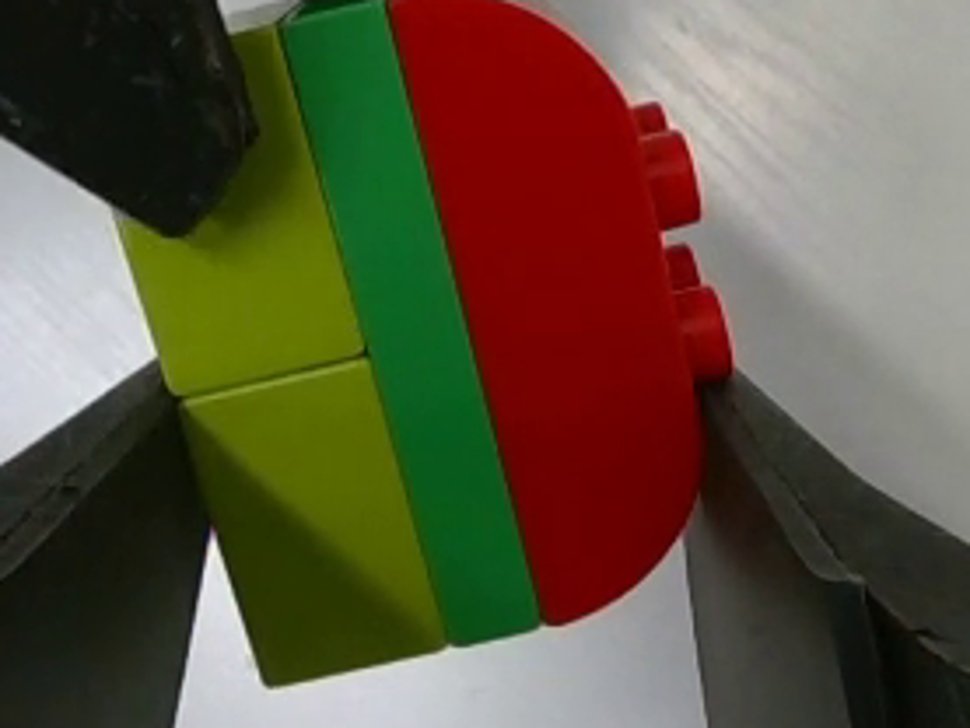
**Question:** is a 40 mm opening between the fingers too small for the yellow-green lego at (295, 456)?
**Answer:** no

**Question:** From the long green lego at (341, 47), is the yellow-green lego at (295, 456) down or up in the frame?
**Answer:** down

